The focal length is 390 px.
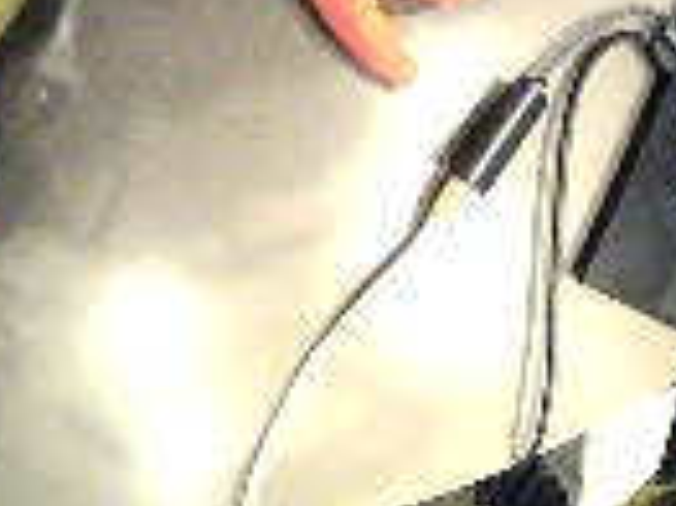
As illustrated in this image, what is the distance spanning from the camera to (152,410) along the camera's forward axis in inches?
7.25

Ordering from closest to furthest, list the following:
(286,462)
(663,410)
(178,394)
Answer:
(178,394) < (286,462) < (663,410)

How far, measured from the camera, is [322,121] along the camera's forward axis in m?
0.165

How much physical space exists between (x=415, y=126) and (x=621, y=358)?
27.2 cm

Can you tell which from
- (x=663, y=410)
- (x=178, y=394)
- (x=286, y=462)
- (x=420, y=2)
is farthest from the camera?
(x=663, y=410)

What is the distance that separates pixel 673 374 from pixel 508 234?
0.319m

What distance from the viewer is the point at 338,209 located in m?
0.178

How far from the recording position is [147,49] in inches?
5.61

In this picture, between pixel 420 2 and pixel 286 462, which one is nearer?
pixel 420 2

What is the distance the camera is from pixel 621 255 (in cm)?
20.9

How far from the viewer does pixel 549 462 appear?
1.103 m

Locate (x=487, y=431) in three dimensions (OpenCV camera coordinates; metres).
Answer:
(0.098, 0.127, 0.243)

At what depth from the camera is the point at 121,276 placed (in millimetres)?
165

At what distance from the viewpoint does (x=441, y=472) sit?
0.796ft

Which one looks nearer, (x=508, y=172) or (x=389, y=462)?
(x=508, y=172)

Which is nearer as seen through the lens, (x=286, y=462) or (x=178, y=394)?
(x=178, y=394)

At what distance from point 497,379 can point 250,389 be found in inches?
5.99

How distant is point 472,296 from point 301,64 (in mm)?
148

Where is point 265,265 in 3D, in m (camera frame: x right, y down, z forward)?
(-0.033, 0.006, 0.178)

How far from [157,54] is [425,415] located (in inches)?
9.09

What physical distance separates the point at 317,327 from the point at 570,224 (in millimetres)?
163

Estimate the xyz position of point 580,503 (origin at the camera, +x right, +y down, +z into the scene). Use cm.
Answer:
(71.2, 83.5, 93.9)

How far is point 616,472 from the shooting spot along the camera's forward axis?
3.110 ft
